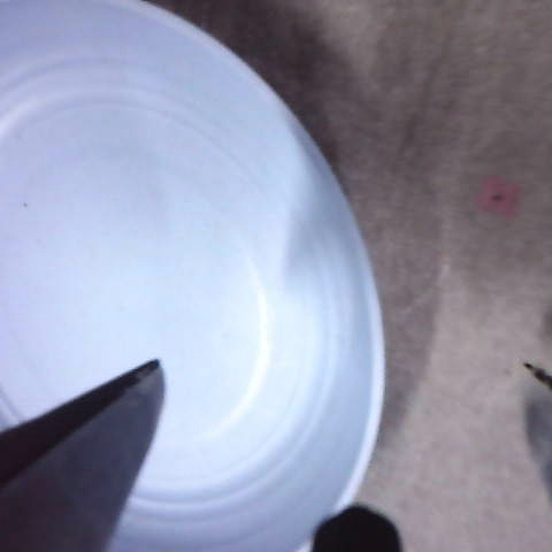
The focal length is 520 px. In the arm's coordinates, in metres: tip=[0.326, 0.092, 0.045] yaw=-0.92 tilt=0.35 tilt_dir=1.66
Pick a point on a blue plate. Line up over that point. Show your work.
Blue plate: at (145, 231)
Going straight down, the gripper lands at: (368, 351)
Offset right in the image: about -0.085 m
Offset up in the image: about 0.030 m
Image right, in the arm's axes = (cos(yaw), sin(yaw)) = (cos(-0.92), sin(-0.92)) = (0.606, -0.796)
Image up, in the arm's axes = (-sin(yaw), cos(yaw)) = (0.796, 0.606)
Move = offset right * image right + offset up * image up = -0.085 * (0.606, -0.796) + 0.030 * (0.796, 0.606) = (-0.028, 0.086) m
Goal = tip + move = (0.326, 0.092) + (-0.028, 0.086) = (0.298, 0.178) m
Length of the move = sqrt((-0.028)^2 + 0.086^2) = 0.090 m
Lined up already (within 0.02 m)? 0.090 >= 0.02, so no
